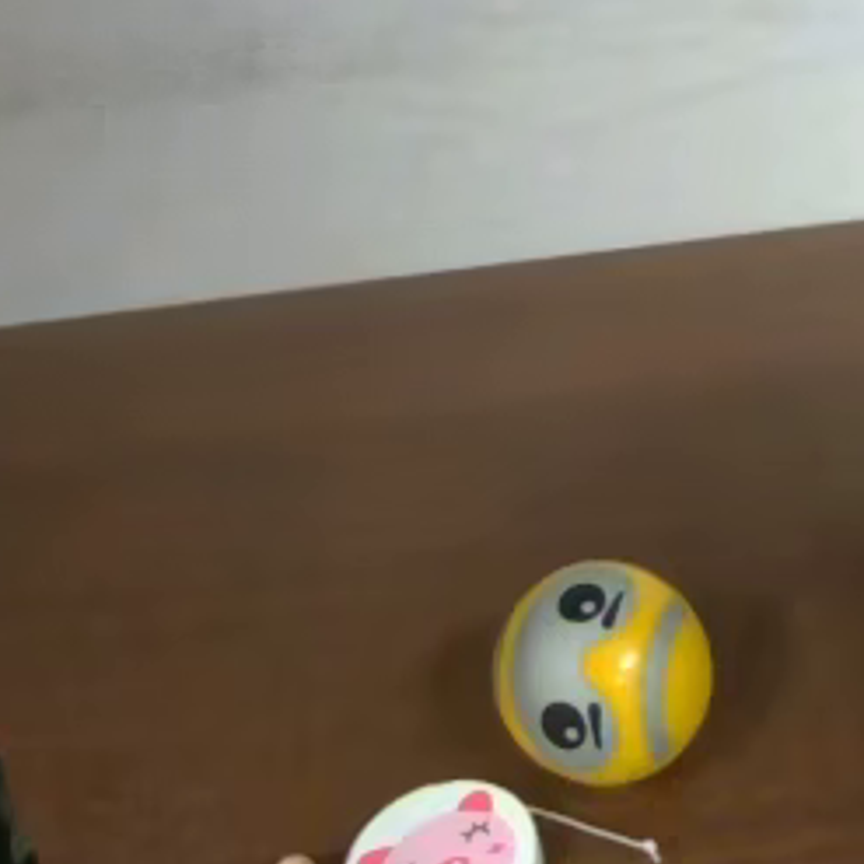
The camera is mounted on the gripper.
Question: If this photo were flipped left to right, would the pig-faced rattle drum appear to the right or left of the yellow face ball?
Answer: right

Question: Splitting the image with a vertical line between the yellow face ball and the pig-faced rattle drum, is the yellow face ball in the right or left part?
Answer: right

